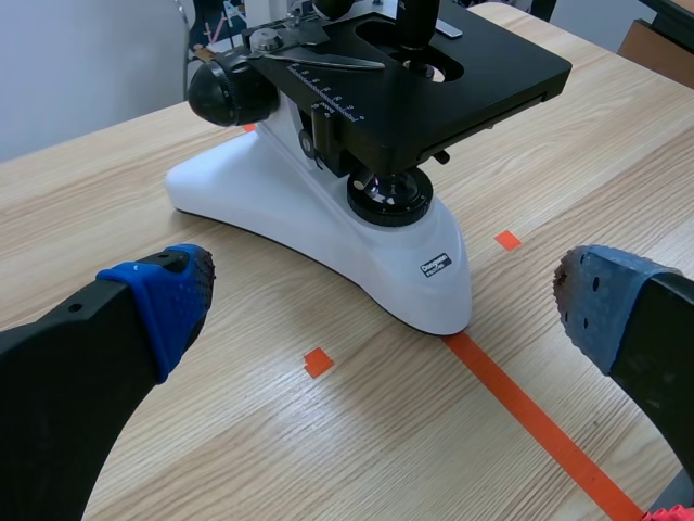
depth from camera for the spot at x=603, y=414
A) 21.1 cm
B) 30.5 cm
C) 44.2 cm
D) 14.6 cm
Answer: B)
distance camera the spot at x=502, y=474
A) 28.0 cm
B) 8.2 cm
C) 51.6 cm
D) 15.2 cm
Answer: A)
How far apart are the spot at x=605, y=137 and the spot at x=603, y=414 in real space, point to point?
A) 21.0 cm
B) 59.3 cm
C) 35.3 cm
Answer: C)
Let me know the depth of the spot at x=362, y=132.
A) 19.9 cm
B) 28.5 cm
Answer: A)
